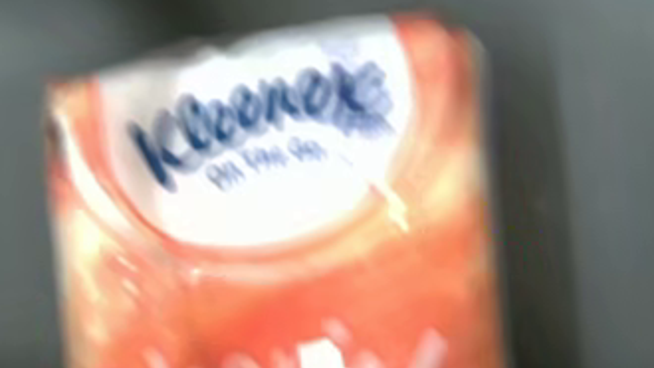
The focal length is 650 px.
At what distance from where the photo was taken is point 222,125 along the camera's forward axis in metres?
0.076

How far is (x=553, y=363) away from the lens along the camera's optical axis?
0.327 feet

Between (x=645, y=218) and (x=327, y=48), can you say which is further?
(x=645, y=218)

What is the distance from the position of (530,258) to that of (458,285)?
0.109 feet

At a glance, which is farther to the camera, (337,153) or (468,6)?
(468,6)

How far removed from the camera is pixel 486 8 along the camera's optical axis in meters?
0.107

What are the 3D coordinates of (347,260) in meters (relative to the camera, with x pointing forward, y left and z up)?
(0.073, -0.002, -0.009)

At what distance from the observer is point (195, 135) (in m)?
0.076

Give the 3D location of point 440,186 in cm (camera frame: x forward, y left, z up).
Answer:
(7.4, -1.3, 0.0)

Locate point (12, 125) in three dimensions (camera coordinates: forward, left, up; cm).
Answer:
(10.2, 5.1, 0.9)

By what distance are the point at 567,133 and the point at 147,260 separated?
6.8 centimetres

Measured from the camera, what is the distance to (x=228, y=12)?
0.342 ft

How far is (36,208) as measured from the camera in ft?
0.332

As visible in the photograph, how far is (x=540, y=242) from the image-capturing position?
0.102 meters

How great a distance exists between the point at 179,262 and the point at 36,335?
0.041 meters

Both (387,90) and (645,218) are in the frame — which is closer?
(387,90)

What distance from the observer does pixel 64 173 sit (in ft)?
0.250

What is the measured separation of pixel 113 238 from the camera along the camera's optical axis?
0.244ft

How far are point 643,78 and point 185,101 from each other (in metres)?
0.073
